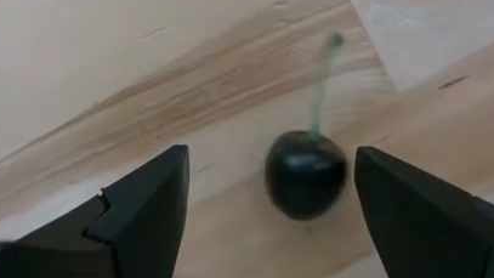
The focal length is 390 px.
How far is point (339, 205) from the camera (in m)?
0.160
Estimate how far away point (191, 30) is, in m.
0.149
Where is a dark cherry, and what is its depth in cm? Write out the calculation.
Pixel: (305, 160)
Edge pixels: (306, 131), (306, 219)
Size in pixels = 219 - 131 = 88 px
Physical size ~ 3.1 cm
Distance from the camera = focal length * physical size / size in pixels = 390 * 3.1 / 88 = 13.7 cm
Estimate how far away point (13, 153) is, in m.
0.152
